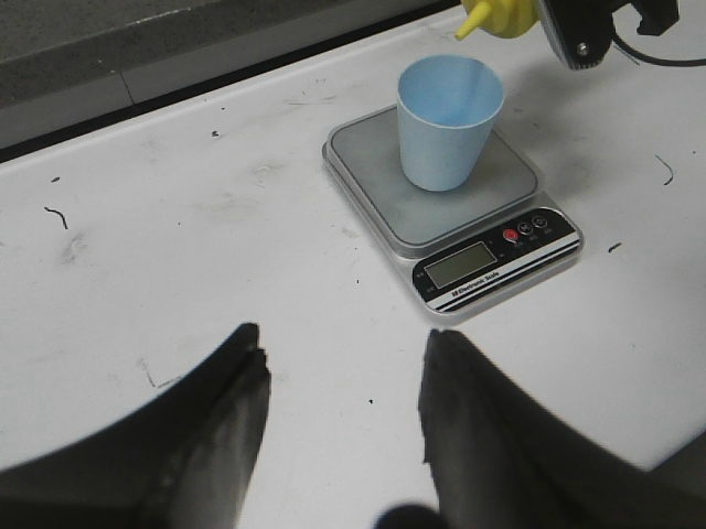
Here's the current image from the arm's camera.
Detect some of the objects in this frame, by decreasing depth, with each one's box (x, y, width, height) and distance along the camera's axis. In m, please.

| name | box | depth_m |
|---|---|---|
| light blue cup | [397, 55, 107, 136] | 0.428 |
| silver electronic scale | [323, 107, 259, 216] | 0.421 |

